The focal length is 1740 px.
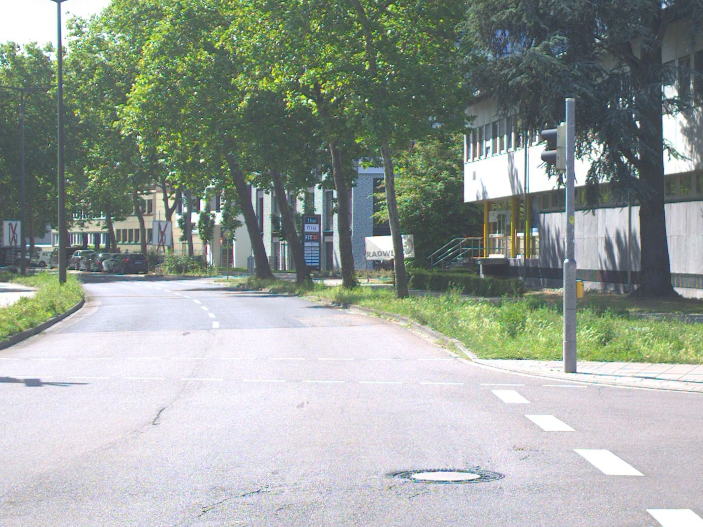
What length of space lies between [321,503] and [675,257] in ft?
125

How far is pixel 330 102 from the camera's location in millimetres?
54870

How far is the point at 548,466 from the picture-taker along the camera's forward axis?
11.8m

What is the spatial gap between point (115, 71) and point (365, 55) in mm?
36586

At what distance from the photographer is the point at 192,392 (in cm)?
1809

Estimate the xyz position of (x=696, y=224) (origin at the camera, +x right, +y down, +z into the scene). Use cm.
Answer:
(1062, -119, 5335)

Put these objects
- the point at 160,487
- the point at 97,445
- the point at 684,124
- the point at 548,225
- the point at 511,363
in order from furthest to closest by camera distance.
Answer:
the point at 548,225
the point at 684,124
the point at 511,363
the point at 97,445
the point at 160,487

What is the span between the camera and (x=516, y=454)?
12.5 meters

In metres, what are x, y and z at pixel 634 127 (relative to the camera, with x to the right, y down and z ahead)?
(7.05, -3.36, 43.22)

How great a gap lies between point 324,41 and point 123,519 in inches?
1314

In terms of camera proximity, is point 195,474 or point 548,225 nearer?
point 195,474

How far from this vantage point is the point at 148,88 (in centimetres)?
7753

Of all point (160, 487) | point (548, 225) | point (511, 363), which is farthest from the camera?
point (548, 225)

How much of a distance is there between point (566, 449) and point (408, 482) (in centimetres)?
228

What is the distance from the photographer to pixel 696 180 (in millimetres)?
53566

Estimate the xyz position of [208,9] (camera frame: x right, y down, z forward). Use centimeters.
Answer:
(-420, -741, 5136)

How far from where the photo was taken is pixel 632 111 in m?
43.1

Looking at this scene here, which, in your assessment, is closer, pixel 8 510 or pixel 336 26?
pixel 8 510

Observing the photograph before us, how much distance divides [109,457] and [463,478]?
2.56 metres

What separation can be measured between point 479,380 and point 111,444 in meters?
7.60

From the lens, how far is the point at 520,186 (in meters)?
76.1

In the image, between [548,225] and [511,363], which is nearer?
[511,363]

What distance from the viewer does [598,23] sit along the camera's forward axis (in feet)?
152
